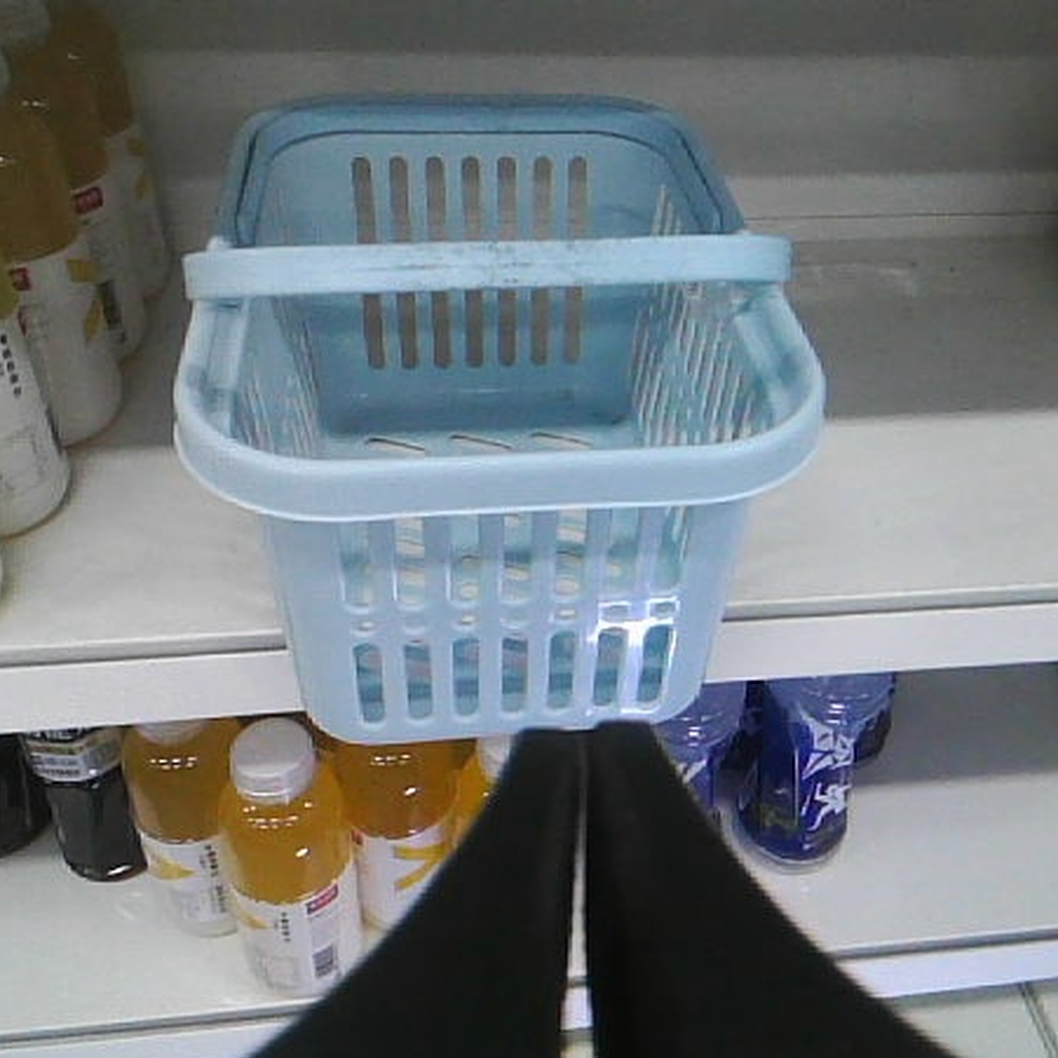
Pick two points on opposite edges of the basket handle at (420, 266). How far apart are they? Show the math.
Real span: about 16.7 cm
Edges: (186, 270), (789, 262)
Apparent span = sqrt((789 - 186)^2 + (270 - 262)^2) = 603 px
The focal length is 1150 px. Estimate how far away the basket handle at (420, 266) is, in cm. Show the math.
Distance = focal length * real span / apparent span = 1150 * 16.7 / 603 = 31.8 cm
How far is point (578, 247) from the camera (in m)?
0.310
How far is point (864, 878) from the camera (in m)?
0.744
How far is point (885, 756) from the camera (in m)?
0.818
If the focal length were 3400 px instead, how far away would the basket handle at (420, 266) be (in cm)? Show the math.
Distance = focal length * real span / apparent span = 3400 * 16.7 / 603 = 94.2 cm
